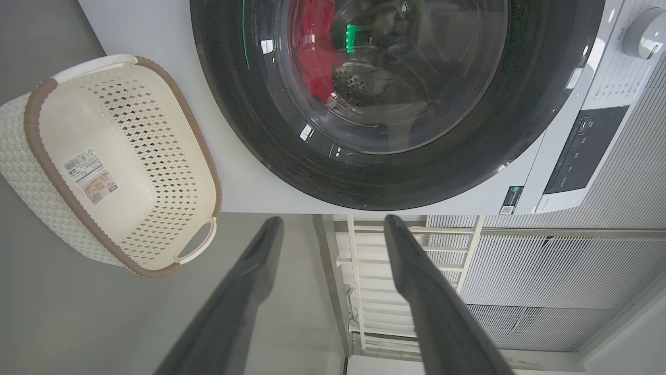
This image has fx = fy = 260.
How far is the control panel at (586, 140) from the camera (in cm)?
40.5
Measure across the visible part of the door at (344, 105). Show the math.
Actual size ≈ 46.3 cm
Edges: (218, 105), (562, 105)
Size in pixels = 562 − 218 = 344 px
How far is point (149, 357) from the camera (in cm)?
49.4
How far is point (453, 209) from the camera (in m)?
0.473
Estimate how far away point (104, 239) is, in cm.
29.3
